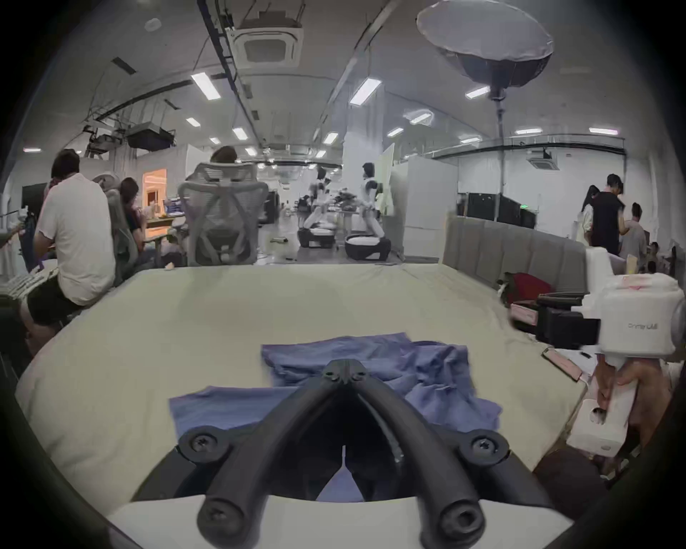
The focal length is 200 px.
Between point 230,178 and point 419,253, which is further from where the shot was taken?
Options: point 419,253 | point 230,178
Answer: point 419,253
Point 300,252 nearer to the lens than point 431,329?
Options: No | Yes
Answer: No
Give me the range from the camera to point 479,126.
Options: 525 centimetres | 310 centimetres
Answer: 525 centimetres
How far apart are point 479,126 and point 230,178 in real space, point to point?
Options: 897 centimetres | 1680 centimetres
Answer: 897 centimetres
